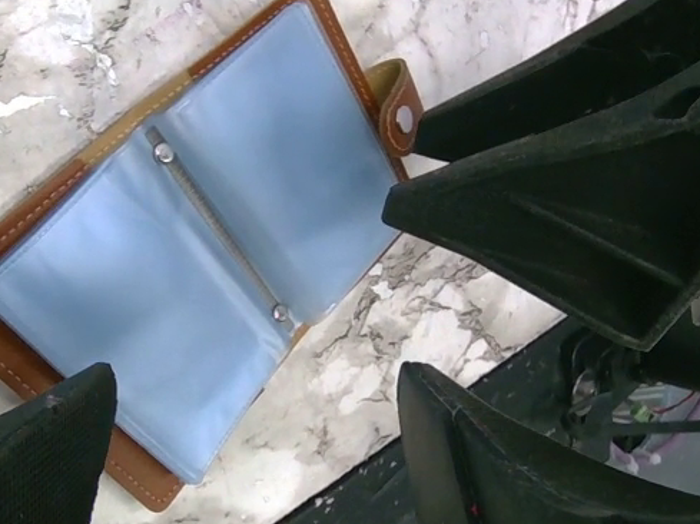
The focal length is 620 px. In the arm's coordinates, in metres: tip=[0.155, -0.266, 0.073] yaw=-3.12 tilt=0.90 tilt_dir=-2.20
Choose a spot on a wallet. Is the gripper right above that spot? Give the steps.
Wallet: pixel (165, 268)
Going straight down, the gripper lands at: (151, 329)
Gap right in the image ≈ 0.005 m
Gap up in the image ≈ 0.019 m
Image right, in the arm's axes = (cos(yaw), sin(yaw)) = (cos(-3.12), sin(-3.12)) = (-1.000, -0.022)
Image up, in the arm's axes = (-sin(yaw), cos(yaw)) = (0.022, -1.000)
Move = gap right * image right + gap up * image up = 0.005 * (-1.000, -0.022) + 0.019 * (0.022, -1.000) = (-0.005, -0.019) m
Goal = tip + move = (0.155, -0.266) + (-0.005, -0.019) = (0.150, -0.285) m
Distance to move = sqrt((-0.005)^2 + (-0.019)^2) = 0.01965 m
Lined up (within 0.02 m)? 0.01965 < 0.02, so yes
